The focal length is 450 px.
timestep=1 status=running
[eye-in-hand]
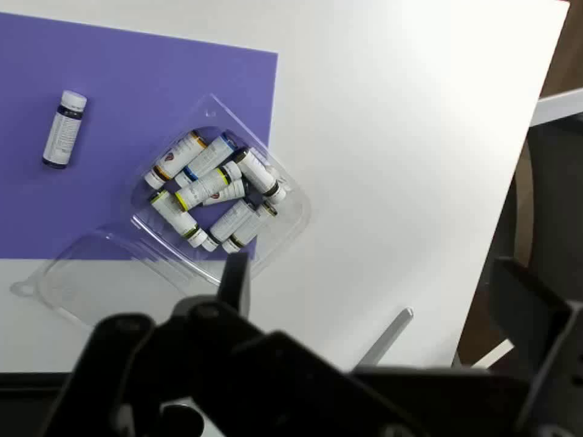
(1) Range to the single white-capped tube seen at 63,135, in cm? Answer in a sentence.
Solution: The picture puts the single white-capped tube seen at 63,135 at a depth of 45 centimetres.
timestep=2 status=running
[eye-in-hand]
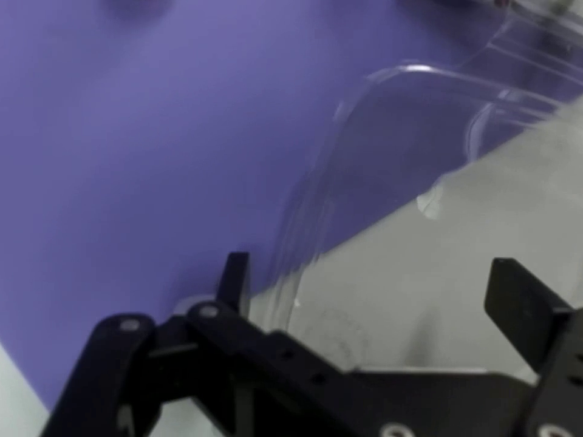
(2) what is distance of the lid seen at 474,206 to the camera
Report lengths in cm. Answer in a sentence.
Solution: Relative to the camera, the lid seen at 474,206 sits at a depth of 21 centimetres.
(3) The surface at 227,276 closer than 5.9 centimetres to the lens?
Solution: no
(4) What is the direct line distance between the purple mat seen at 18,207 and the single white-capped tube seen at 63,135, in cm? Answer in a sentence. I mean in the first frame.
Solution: The vector from the purple mat seen at 18,207 to the single white-capped tube seen at 63,135 has a length of 11 centimetres.
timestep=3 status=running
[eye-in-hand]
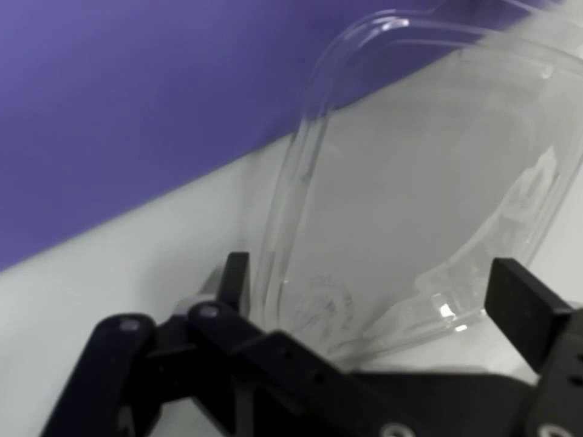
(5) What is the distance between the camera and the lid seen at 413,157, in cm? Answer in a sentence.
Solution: By my estimate, the lid seen at 413,157 is 20 centimetres from the camera.
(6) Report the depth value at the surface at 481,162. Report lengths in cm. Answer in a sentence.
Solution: The surface at 481,162 appears at a camera distance of 23 centimetres.
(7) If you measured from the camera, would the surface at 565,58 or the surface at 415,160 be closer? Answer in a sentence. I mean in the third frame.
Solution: Between the surface at 565,58 and the surface at 415,160, the one more in the foreground is the surface at 415,160.
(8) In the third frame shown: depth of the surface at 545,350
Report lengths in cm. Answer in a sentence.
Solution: The distance from the camera to the surface at 545,350 is 13 centimetres.
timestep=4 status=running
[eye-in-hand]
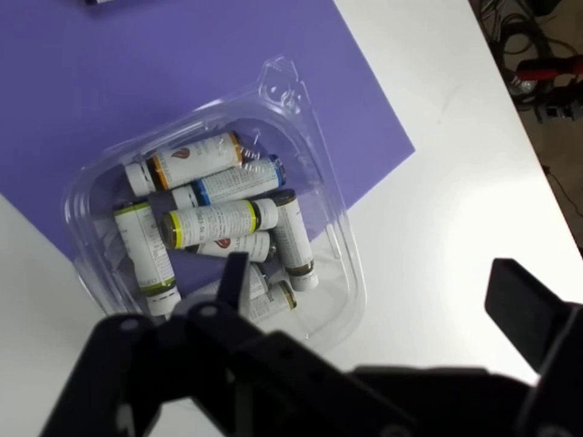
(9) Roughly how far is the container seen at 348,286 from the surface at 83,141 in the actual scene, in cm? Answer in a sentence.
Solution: The estimated distance from the surface at 83,141 to the container seen at 348,286 is 24 centimetres.
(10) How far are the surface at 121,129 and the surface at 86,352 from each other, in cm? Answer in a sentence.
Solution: The estimated distance from the surface at 86,352 to the surface at 121,129 is 23 centimetres.
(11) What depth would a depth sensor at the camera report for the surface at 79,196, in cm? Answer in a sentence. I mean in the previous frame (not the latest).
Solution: The surface at 79,196 is at a depth of 14 centimetres.
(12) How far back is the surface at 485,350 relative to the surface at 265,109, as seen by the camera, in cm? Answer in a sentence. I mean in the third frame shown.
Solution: The front-to-back separation from the surface at 265,109 back to the surface at 485,350 is 11 centimetres.
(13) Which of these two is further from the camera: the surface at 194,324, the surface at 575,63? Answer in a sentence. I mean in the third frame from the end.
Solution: In terms of distance to the camera, between the surface at 194,324 and the surface at 575,63 the larger belongs to the surface at 575,63.
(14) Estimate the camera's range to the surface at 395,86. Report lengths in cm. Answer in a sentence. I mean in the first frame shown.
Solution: The distance between the lens and the surface at 395,86 is 55 centimetres.
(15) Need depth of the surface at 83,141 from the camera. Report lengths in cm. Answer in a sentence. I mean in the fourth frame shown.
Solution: The estimated depth of the surface at 83,141 from the camera is 29 centimetres.
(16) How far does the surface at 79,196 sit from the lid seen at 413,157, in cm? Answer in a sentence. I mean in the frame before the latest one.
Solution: The 3D distance between the lid seen at 413,157 and the surface at 79,196 comes to 14 centimetres.
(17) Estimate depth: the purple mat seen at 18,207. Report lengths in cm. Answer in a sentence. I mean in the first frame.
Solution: The purple mat seen at 18,207 is at a depth of 49 centimetres.
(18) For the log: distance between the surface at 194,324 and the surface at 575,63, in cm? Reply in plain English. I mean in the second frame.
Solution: Straight-line distance, the surface at 194,324 to the surface at 575,63: 22 centimetres.
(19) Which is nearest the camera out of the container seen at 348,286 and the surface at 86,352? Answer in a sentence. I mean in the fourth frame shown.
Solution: Of the container seen at 348,286 and the surface at 86,352, the lower depth value goes to the surface at 86,352.
